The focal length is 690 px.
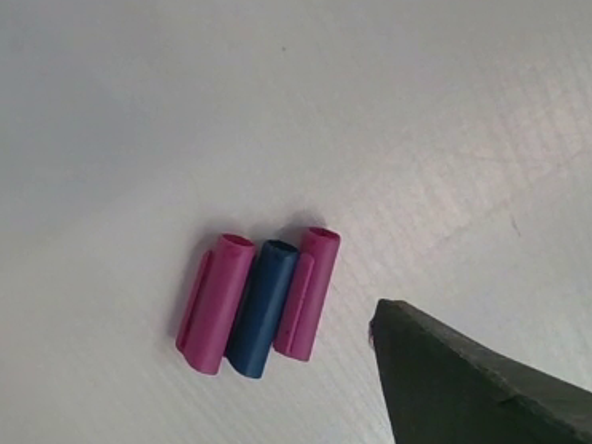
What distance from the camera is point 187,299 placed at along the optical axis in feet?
0.672

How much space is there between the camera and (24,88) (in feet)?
0.561

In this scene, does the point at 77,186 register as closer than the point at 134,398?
Yes

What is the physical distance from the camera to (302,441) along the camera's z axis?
0.236 m

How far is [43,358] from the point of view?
0.644 feet

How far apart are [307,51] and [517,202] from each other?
8.6 cm

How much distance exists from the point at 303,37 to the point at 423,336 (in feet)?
0.322

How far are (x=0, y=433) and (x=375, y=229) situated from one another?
0.132m

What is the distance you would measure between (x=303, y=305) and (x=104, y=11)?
0.330 ft

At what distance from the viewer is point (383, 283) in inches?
8.85

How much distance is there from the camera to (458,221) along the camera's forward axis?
0.226 meters

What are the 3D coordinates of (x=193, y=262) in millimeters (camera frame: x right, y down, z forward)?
(-31, 12, 202)

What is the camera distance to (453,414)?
0.371ft

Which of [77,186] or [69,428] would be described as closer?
[77,186]

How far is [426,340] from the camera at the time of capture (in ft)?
0.409

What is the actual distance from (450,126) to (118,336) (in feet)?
0.385

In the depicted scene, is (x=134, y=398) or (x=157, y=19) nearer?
(x=157, y=19)

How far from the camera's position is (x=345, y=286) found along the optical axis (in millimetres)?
221

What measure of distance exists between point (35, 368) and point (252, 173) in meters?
0.087

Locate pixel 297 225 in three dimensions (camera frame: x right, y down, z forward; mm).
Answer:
(0, 1, 209)

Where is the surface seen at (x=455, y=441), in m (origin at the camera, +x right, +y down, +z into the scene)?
(0.024, 0.034, 0.112)
